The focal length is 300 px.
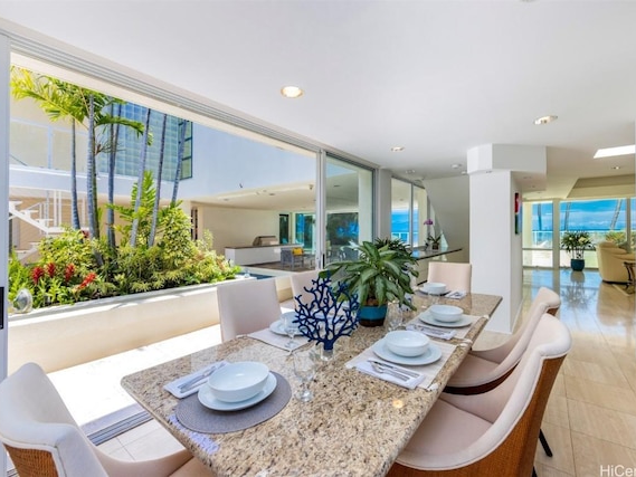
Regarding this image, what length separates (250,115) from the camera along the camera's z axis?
304cm

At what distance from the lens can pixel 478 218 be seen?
13.3 ft

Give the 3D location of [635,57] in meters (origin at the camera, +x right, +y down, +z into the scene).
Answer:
(2.01, -1.15, 1.81)

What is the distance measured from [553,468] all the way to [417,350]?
128cm

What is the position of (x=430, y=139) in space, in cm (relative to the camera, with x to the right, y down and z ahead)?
(137, -120, 358)

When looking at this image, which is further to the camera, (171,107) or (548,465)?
(171,107)

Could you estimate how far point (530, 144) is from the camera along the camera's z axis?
3678mm

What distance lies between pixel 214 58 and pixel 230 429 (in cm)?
209

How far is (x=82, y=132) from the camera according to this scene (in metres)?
5.58

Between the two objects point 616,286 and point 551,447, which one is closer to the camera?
point 551,447

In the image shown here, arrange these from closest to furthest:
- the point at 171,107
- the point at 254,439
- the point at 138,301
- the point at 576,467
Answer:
the point at 254,439 → the point at 576,467 → the point at 171,107 → the point at 138,301

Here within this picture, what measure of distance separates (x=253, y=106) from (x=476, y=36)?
185 centimetres

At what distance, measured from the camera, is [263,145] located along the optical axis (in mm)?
6875

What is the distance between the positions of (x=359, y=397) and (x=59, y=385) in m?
2.87

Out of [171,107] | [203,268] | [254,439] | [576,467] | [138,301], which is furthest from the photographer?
[203,268]

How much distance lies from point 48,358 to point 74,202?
2298 mm

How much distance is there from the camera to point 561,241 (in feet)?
30.3

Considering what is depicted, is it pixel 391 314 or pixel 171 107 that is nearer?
pixel 391 314

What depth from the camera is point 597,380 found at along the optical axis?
2.55 m

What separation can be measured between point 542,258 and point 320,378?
11241 millimetres

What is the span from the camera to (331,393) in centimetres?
108

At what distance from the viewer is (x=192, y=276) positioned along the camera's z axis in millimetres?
4635

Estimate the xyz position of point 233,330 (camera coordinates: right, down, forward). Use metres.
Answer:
(-0.54, 0.59, 1.99)
